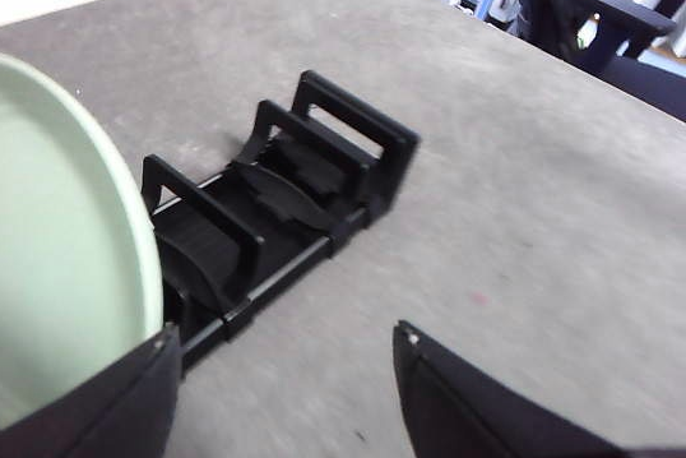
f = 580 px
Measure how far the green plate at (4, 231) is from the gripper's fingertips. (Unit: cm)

~21.3 cm

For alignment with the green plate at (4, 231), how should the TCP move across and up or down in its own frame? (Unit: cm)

13.8 cm to the left; 3.1 cm down

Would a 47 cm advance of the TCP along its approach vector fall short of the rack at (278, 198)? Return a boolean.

false

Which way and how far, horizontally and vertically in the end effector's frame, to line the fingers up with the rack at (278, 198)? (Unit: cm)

0.8 cm to the left; 7.0 cm down

